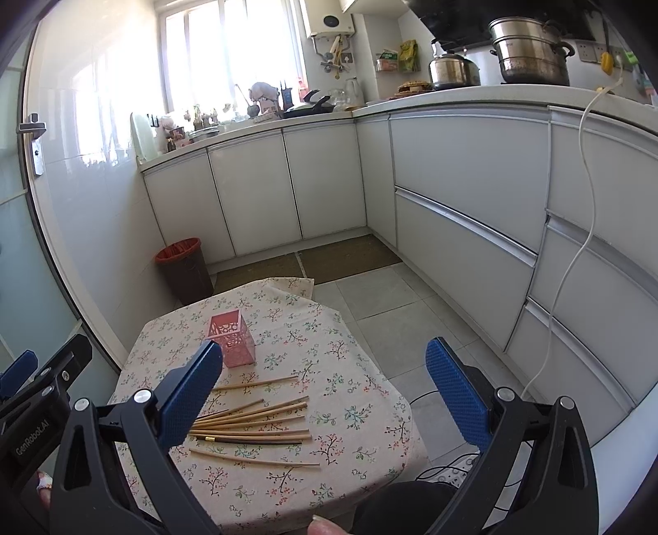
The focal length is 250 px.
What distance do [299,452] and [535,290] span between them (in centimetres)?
60.0

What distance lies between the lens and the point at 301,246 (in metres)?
1.519

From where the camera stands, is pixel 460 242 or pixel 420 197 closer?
pixel 460 242

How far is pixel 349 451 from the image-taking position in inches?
12.64

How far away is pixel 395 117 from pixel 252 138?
0.719 meters

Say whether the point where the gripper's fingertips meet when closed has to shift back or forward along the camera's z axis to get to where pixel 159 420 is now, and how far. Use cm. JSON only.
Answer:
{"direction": "back", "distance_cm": 7.0}

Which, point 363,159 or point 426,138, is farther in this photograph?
point 363,159

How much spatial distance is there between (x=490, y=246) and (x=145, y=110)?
1.881m

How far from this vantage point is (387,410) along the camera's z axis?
14.74 inches

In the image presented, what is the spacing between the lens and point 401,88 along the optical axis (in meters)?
1.104

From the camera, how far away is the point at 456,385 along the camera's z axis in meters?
0.082

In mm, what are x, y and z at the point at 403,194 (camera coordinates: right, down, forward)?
(329, -326, 993)

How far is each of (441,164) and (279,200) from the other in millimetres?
893

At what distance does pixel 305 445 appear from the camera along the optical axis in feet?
1.118

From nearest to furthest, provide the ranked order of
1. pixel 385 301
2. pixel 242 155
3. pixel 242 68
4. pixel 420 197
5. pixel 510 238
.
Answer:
pixel 510 238 → pixel 420 197 → pixel 385 301 → pixel 242 155 → pixel 242 68

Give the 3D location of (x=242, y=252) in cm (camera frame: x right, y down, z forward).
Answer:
(-48.3, -11.1, 142.8)

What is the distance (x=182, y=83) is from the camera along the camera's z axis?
4.286ft

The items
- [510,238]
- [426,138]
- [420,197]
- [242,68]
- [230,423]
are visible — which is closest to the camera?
[230,423]

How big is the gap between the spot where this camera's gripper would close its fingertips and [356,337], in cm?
79.1

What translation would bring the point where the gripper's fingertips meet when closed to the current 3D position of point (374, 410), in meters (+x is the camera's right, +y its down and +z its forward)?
(0.084, 0.198, 0.249)

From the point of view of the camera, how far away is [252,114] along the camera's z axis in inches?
60.27

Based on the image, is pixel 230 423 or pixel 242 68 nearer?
pixel 230 423

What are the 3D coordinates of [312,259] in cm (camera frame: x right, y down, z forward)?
(-6.8, -6.8, 143.4)

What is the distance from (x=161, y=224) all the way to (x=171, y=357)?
97.7 cm

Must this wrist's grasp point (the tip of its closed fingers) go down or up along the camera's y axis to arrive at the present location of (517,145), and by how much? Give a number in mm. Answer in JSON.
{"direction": "up", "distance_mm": 314}

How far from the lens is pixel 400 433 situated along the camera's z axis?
0.331 m

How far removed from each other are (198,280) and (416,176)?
110.1cm
